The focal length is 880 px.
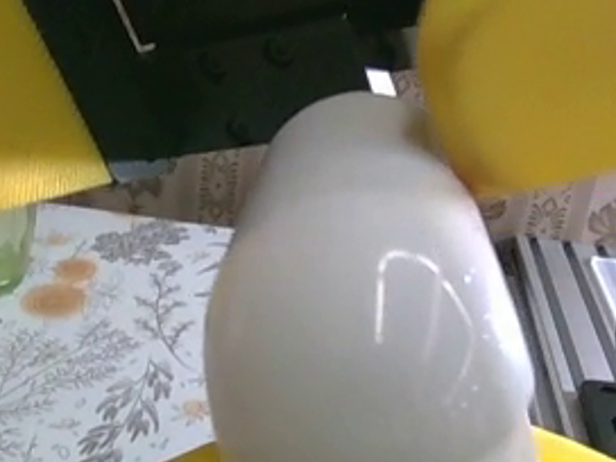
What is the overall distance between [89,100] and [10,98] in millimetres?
18

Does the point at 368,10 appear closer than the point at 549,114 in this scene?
No

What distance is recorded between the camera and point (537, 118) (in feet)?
0.24

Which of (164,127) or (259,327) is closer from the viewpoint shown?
(259,327)

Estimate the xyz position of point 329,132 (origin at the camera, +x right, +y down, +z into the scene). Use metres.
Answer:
(0.002, -0.008, 0.075)

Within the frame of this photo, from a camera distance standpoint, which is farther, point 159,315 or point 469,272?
point 159,315

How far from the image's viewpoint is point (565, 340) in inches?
24.26

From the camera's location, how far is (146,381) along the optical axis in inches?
20.94

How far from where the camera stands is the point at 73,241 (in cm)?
66.6

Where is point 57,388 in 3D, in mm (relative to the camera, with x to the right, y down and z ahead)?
(-141, 88, 518)

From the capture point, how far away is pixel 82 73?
0.17 m

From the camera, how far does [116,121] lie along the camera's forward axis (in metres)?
0.18

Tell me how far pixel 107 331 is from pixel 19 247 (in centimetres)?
8.2

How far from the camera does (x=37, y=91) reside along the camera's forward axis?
160 mm

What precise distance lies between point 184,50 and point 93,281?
468mm

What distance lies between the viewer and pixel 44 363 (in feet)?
1.76

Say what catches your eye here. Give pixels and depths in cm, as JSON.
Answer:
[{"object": "white charging case", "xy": [363, 358], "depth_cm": 5.1}]
